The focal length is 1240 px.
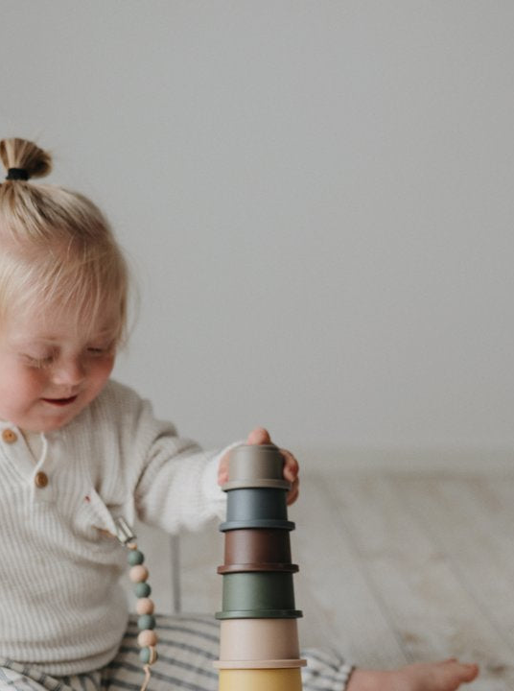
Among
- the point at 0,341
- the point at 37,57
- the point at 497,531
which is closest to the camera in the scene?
the point at 0,341

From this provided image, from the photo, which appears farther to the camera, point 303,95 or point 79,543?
point 303,95

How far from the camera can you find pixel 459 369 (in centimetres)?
275

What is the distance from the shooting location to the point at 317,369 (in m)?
2.71

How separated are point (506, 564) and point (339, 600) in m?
0.34

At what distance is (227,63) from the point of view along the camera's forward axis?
2.62m

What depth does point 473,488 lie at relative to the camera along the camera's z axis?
2.48 metres

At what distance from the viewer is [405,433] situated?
9.02ft

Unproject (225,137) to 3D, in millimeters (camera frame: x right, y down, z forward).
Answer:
(-66, -437, 2639)

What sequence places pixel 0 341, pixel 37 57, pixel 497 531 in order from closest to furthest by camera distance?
pixel 0 341 → pixel 497 531 → pixel 37 57

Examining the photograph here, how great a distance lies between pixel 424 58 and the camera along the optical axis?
2.66 metres

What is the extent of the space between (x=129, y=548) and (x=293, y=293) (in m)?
1.54

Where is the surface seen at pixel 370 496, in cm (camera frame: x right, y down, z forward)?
(22, 29, 239)

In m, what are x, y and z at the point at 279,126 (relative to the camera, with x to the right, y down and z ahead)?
(0.05, -0.46, 2.65)

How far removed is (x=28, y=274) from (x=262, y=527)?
1.02 feet

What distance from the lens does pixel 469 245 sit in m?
2.72

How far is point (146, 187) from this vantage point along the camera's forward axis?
104 inches

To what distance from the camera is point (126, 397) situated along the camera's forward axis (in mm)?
1289

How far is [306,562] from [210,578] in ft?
0.55

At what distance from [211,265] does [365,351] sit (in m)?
0.39

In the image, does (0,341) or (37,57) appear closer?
(0,341)

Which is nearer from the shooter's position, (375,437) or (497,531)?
(497,531)

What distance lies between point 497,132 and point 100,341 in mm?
1745
